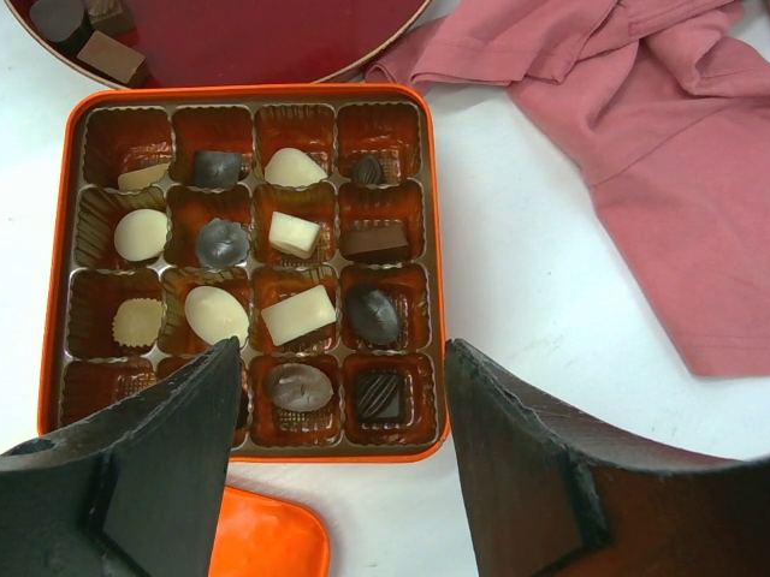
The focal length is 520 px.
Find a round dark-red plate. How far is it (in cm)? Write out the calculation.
Position in the image: (212, 42)
Endpoints: (124, 43), (388, 43)
Size in pixels = 388 - 124 = 264 px
True size ~ 16.4 cm
Distance from the camera = focal length * true size / size in pixels = 520 * 16.4 / 264 = 32.3 cm
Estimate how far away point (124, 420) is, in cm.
8.8
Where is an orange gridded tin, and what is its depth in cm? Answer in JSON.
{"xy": [137, 129], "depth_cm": 27.9}
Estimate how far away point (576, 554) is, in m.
0.065
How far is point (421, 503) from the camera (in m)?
0.274
